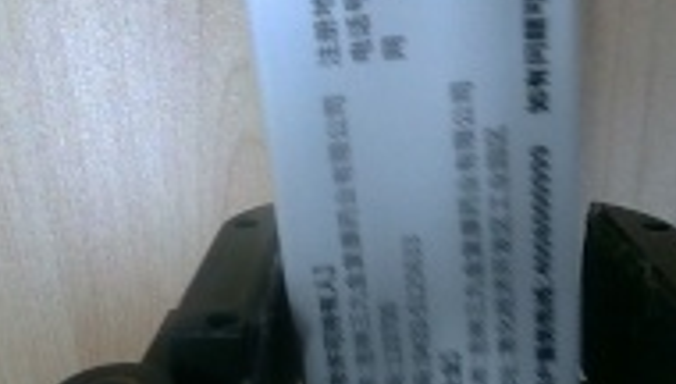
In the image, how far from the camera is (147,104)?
6.42 inches

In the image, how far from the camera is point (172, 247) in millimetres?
172

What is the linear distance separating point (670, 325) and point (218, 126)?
0.110m

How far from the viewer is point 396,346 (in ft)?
0.214

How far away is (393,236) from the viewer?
0.063m

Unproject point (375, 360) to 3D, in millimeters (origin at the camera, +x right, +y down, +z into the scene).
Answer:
(3, 14, 66)

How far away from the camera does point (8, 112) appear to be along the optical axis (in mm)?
164

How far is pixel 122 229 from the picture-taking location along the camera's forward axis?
0.561ft

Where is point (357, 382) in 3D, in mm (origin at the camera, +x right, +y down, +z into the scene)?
(2, 16, 66)

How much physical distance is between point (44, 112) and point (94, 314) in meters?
0.047

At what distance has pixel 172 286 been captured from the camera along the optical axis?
17.5 centimetres

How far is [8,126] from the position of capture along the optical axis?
0.539 feet

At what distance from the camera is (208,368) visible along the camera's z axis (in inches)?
2.87

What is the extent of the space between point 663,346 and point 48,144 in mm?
132

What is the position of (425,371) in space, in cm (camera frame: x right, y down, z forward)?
(0.8, 1.5, 6.6)

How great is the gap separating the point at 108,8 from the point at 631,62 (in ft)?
0.351
